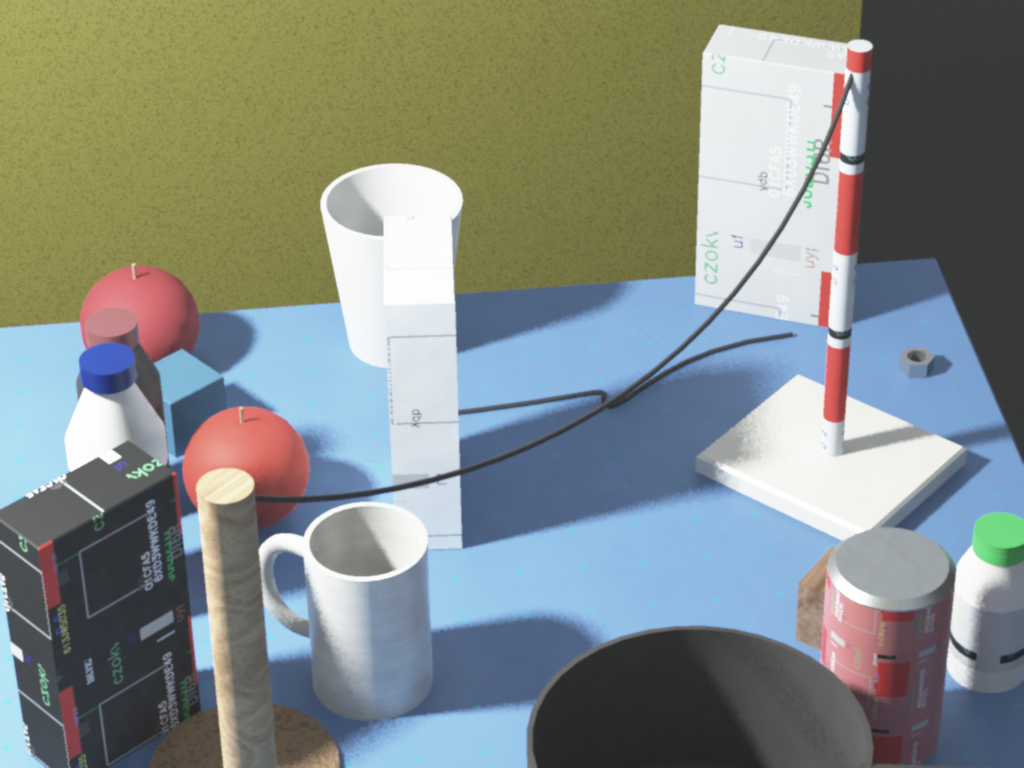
Query: how far between the box at pixel (99, 610) and the can at pixel (891, 635)
A rough figure will do. Write numbers in words.
Result: forty-one centimetres
Query: Which is closer: the can at pixel (891, 635), pixel (334, 241)?
Result: the can at pixel (891, 635)
Query: Kindly provide the distance between the bottle at pixel (990, 608) and pixel (920, 194). A rough figure will do. Write numbers in words.
Result: two hundred six centimetres
Query: Which one's nearer, pixel (920, 194) or the bottle at pixel (990, 608)?
Result: the bottle at pixel (990, 608)
Query: Looking at this photo, is the box at pixel (99, 610) or pixel (890, 461) farther from where the picture was taken?
Result: pixel (890, 461)
Query: Distance, pixel (362, 408) to pixel (489, 638)? A rough figure will do. Write numbers in words.
Result: twenty-three centimetres
